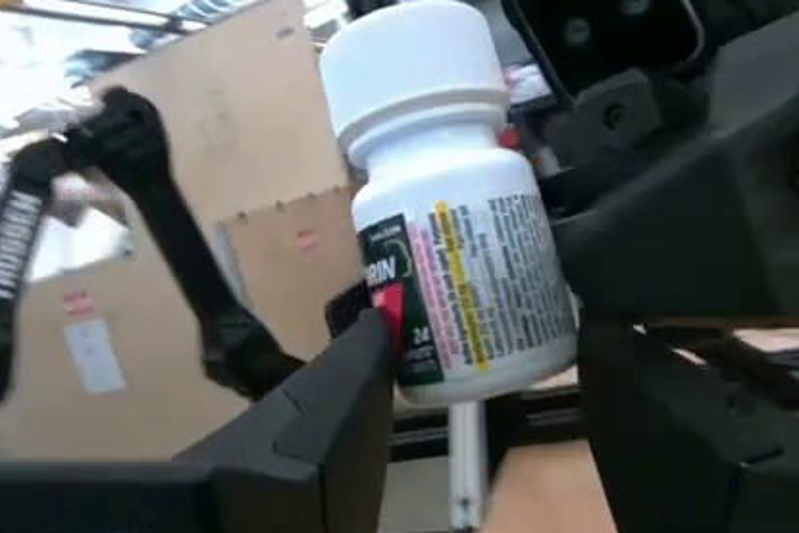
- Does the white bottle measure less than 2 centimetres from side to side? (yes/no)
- no
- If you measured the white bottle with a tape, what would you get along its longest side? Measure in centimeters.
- 6.9 centimetres
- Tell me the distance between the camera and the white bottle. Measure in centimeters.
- 10.2 centimetres
